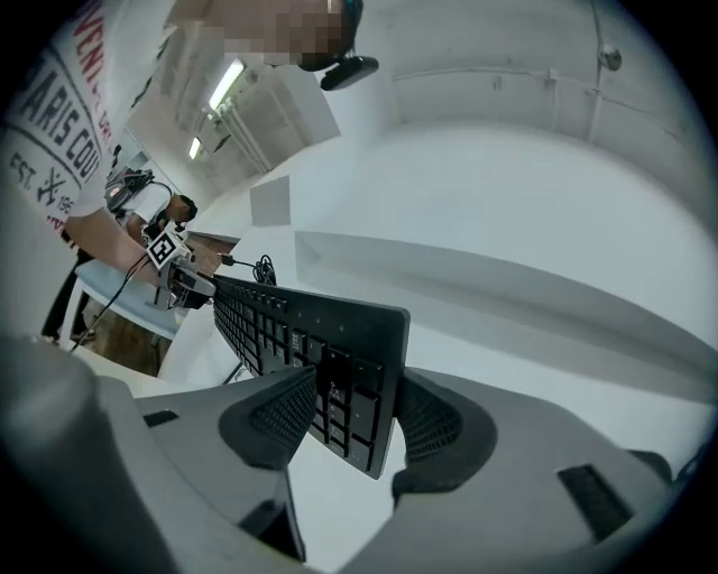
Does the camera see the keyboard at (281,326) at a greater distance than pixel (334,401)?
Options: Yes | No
Yes

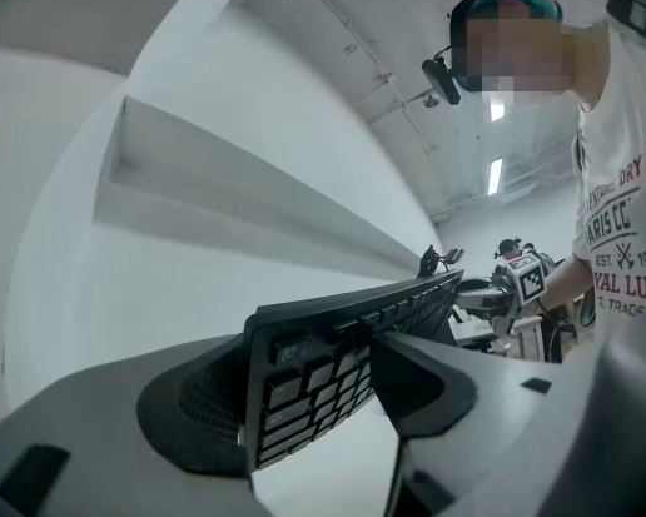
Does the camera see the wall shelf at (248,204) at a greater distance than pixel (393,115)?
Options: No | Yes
No

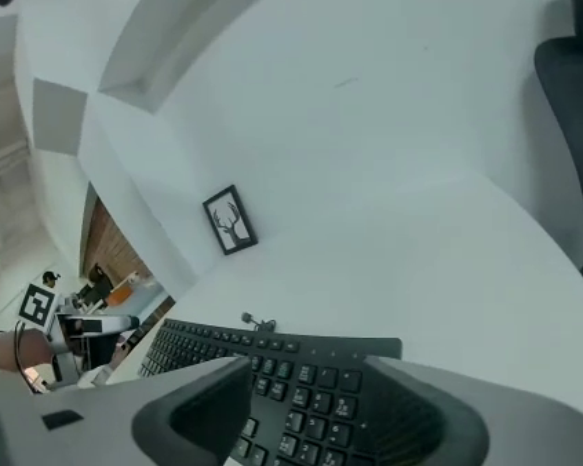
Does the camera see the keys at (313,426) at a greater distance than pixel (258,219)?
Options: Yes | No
No

